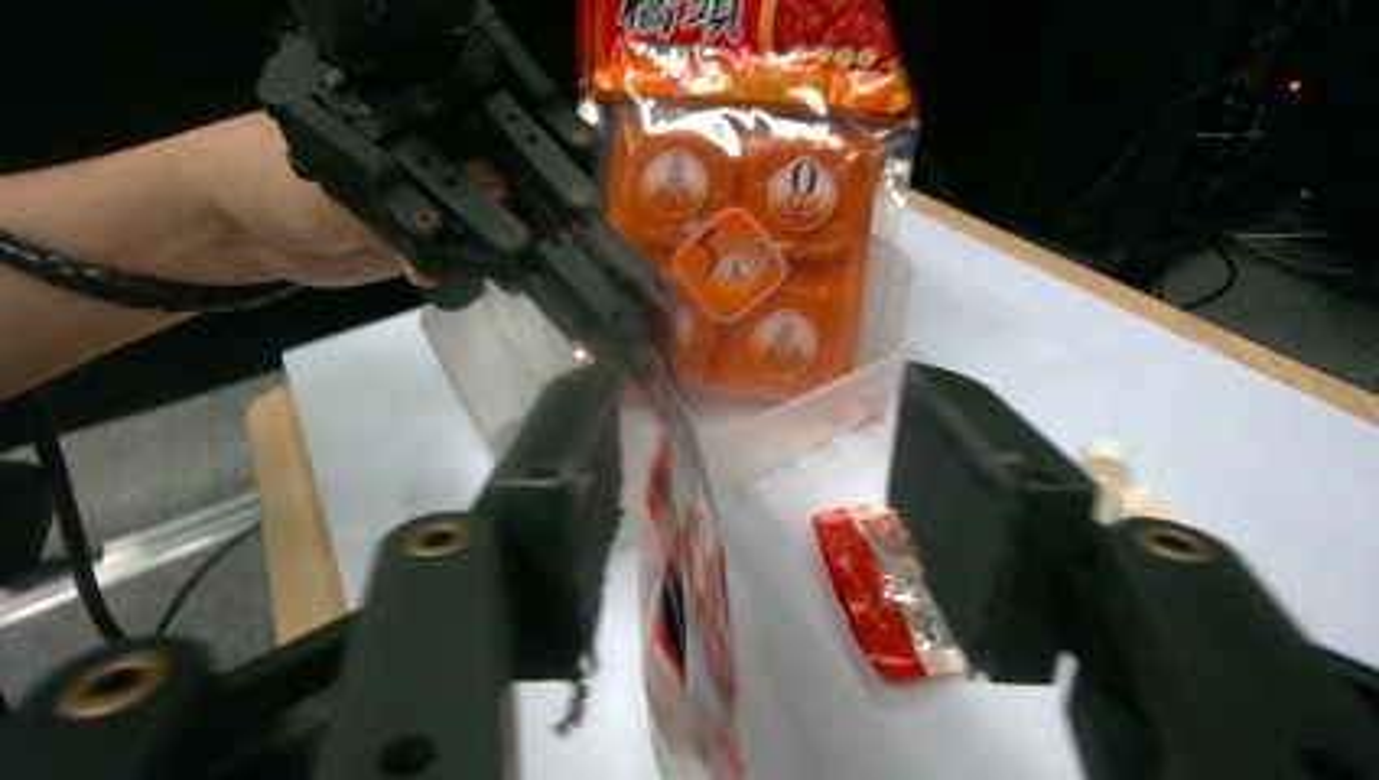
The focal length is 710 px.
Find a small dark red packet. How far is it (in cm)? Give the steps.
Position in the image: (870, 550)
Edges: (847, 508), (924, 677)
Span in the image = sqrt((924 - 847)^2 + (677 - 508)^2) = 186 px
True span ≈ 8.6 cm
Depth = focal length * true span / span in the image = 710 * 8.6 / 186 = 32.8 cm
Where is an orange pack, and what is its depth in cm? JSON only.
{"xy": [759, 128], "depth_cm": 37.1}
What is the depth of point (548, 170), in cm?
19.3
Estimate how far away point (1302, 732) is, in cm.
4.6
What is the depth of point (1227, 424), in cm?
38.2
